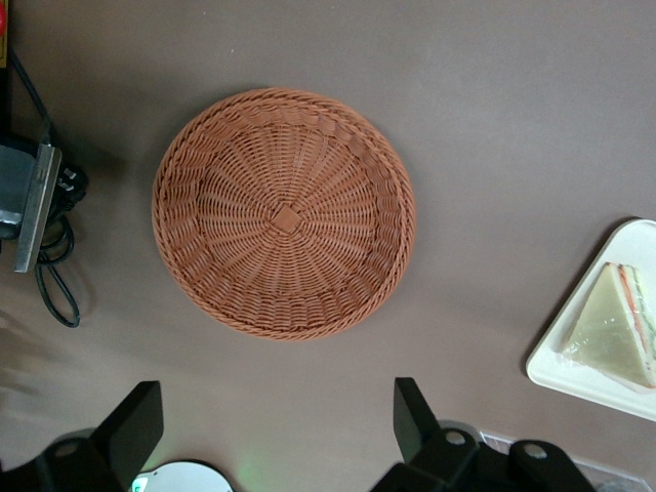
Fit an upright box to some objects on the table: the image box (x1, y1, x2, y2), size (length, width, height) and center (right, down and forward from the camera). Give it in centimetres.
round brown wicker basket: [153, 88, 415, 340]; [28.1, 27.8, 6.0]; [-4.8, -2.9, 46.7] cm

